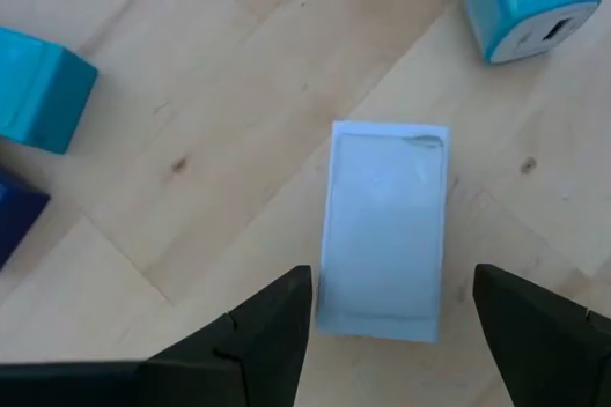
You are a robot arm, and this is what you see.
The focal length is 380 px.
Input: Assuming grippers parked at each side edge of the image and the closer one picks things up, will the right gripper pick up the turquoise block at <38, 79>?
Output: no
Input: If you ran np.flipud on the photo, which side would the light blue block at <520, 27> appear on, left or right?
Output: right
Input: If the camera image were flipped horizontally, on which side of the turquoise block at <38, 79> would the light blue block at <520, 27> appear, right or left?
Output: left
